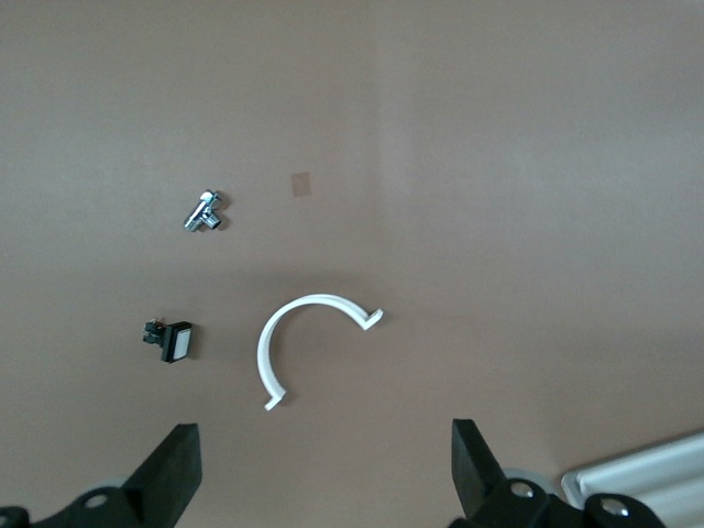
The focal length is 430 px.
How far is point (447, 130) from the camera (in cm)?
51.1
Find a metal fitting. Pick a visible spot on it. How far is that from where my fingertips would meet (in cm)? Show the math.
Where the fingertips would meet: at (328, 429), depth: about 16.4 cm
Metal fitting: at (204, 213), depth: about 54.5 cm
Forward = object depth - fingertip depth = 54.5 - 16.4 = 38.1 cm
Right of the fingertips: about -18.4 cm
Down from the fingertips: about -13.2 cm
Total distance = sqrt(forward^2 + right^2 + down^2) = sqrt(38.1^2 + (-18.4)^2 + (-13.2)^2) = 44.3 cm
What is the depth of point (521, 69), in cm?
49.4
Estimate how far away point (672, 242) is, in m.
0.495
